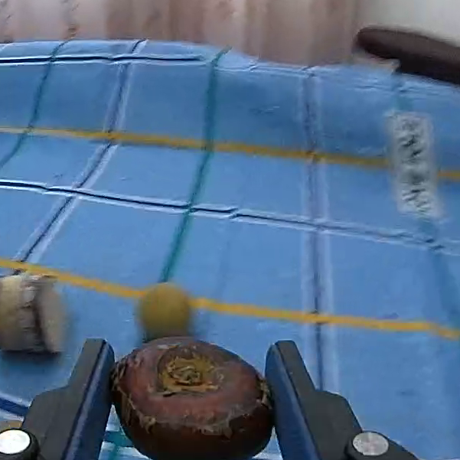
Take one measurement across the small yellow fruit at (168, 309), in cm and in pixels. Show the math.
Actual size ≈ 2.4 cm
Endpoints: (137, 313), (192, 307)
Size in the image = √((192 - 137)² + (313 - 307)²) = 55 px
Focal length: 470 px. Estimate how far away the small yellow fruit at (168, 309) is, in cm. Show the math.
Distance = focal length · actual size / size in the image = 470 · 2.4 / 55 = 20.5 cm
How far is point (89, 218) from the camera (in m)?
0.279
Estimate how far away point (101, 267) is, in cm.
24.2
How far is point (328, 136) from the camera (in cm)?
33.1
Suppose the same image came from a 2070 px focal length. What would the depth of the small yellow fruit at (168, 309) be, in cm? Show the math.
Distance = focal length · actual size / size in the image = 2070 · 2.4 / 55 = 90.3 cm
